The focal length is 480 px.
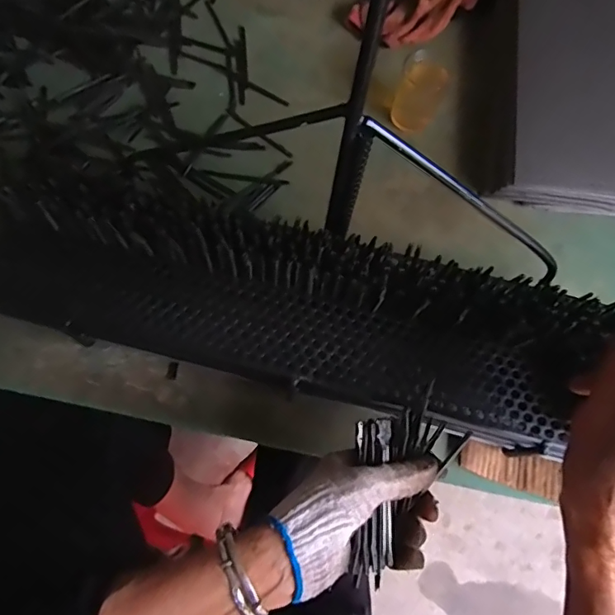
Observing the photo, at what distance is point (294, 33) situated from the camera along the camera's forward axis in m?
0.66

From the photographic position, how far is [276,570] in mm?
318

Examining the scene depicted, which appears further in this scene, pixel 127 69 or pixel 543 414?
pixel 127 69

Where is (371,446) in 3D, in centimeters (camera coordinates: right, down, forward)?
(4.9, 10.6, 37.4)

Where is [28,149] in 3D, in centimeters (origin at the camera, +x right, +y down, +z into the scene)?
(-33.7, -19.2, 57.1)

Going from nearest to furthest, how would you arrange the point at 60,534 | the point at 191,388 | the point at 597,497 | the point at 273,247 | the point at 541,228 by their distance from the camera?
the point at 597,497, the point at 273,247, the point at 191,388, the point at 541,228, the point at 60,534

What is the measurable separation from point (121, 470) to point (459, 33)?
774mm

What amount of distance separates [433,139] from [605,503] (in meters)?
0.46

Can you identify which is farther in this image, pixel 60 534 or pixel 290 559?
pixel 60 534

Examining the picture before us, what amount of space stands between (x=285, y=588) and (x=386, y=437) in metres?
0.13

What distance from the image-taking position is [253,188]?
1.862 ft

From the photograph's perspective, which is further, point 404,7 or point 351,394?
point 404,7

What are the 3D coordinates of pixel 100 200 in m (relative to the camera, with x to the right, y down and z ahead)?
(-0.184, -0.096, 0.422)

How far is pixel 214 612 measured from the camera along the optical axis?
1.026 ft

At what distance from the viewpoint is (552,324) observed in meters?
0.40

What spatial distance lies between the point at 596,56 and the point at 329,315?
0.53 m

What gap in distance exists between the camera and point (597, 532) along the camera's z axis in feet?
0.99

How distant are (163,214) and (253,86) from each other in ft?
0.98

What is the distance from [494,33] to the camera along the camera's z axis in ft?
2.10

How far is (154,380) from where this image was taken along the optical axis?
1.638 ft

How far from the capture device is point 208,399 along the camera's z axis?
49.5cm

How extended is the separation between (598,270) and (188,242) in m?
0.45

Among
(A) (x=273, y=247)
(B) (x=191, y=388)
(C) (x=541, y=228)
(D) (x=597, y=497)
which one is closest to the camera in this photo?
(D) (x=597, y=497)
